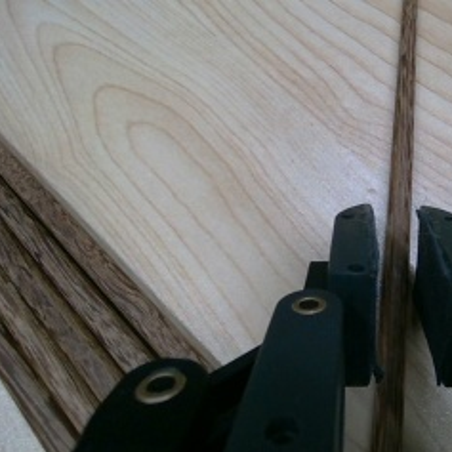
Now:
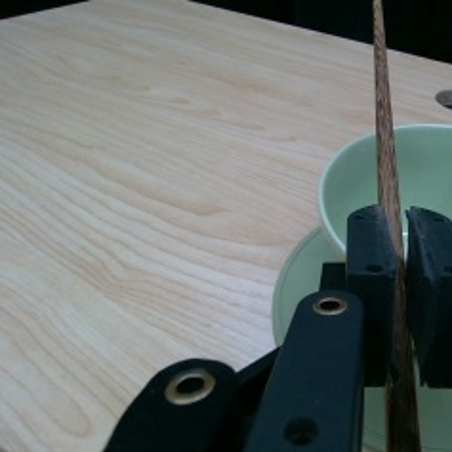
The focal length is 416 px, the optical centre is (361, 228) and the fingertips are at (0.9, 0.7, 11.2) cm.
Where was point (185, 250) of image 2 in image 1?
out of view
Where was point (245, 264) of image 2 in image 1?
out of view
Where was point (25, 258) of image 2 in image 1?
[217, 55]
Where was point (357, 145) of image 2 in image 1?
out of view
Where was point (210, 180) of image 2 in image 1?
out of view
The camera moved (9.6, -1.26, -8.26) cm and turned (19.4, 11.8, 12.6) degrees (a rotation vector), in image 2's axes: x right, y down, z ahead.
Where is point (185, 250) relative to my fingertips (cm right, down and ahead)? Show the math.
Match in image 1: out of view, so can't triangulate
Depth ≈ 23.7 cm
Right of the camera = (x − centre x) × depth ÷ focal length = (185 − 361) × 23.7 ÷ 416 = -10.0 cm
Down from the camera = (y − centre y) × depth ÷ focal length = (250 − 228) × 23.7 ÷ 416 = 1.3 cm
From the fingertips = (right, down, depth) − fingertips = (-10.0, 1.3, 23.7) − (0.9, 0.7, 11.2) = (-10.9, 0.6, 12.5) cm
Between the fingers? no
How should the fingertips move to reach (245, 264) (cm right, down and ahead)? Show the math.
Match in image 1: out of view, so can't triangulate
Depth ≈ 23.3 cm
Right of the camera = (x − centre x) × depth ÷ focal length = (245 − 361) × 23.3 ÷ 416 = -6.5 cm
Down from the camera = (y − centre y) × depth ÷ focal length = (264 − 228) × 23.3 ÷ 416 = 2.0 cm
From the fingertips = (right, down, depth) − fingertips = (-6.5, 2.0, 23.3) − (0.9, 0.7, 11.2) = (-7.4, 1.3, 12.1) cm
Between the fingers? no
